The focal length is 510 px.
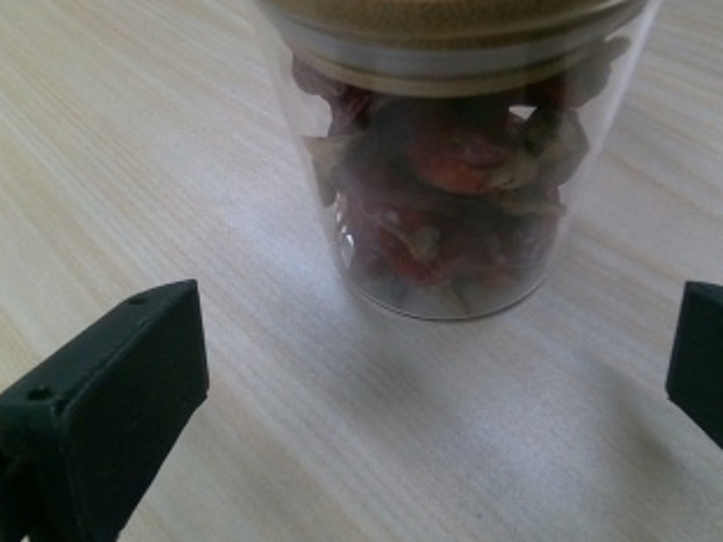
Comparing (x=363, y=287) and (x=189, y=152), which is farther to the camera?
(x=189, y=152)

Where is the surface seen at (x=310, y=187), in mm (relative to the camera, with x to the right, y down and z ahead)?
(-14, -23, 142)

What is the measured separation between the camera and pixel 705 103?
147 mm

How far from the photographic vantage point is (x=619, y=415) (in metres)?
0.107

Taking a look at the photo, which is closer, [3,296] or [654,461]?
[654,461]

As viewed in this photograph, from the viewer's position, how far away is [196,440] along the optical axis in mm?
117

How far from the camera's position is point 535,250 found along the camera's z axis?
106mm

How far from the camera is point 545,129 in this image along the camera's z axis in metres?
0.075

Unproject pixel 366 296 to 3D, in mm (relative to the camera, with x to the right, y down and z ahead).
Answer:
(1, 6, 128)

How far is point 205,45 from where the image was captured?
0.190 m

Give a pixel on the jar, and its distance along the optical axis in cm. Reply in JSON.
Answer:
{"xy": [445, 184], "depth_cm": 8.3}

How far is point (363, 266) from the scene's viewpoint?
117mm

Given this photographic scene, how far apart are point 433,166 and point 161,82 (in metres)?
0.140

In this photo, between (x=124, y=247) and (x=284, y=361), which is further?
(x=124, y=247)

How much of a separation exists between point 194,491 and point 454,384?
0.062 metres

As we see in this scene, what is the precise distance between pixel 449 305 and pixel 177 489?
73mm

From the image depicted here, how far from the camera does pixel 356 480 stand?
0.108 meters

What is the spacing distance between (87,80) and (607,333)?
0.635 feet
